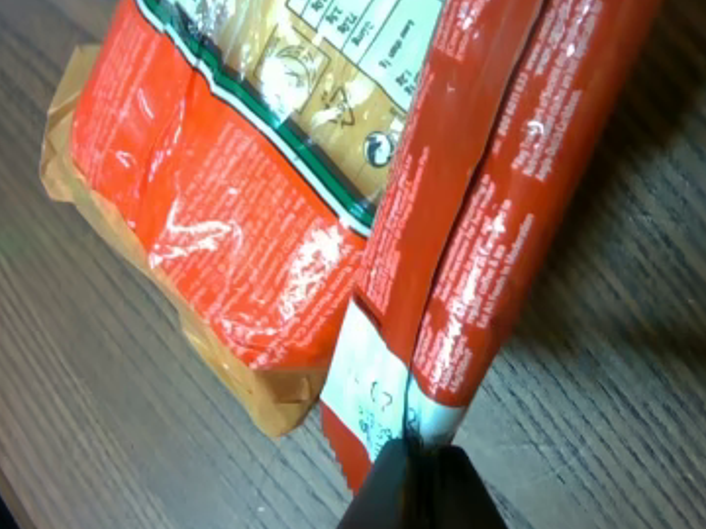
The point at (197, 371) and the point at (426, 463) differ in depth, and the closer of them is the point at (426, 463).
The z-distance from the camera to the point at (120, 328) is 19.5 centimeters.
Relative to the point at (453, 110), the point at (193, 447) is further back by 11.2 centimeters.
The vector from the point at (150, 328) to the point at (120, 328) has a length of 1.3 centimeters.
The estimated depth of the point at (150, 328) from the camera is 18.7 centimeters.
From where the picture was taken, the point at (128, 482) is about 21.1 centimeters away.
The distance of the point at (453, 110) from the point at (128, 482) is about 18.0 centimeters.
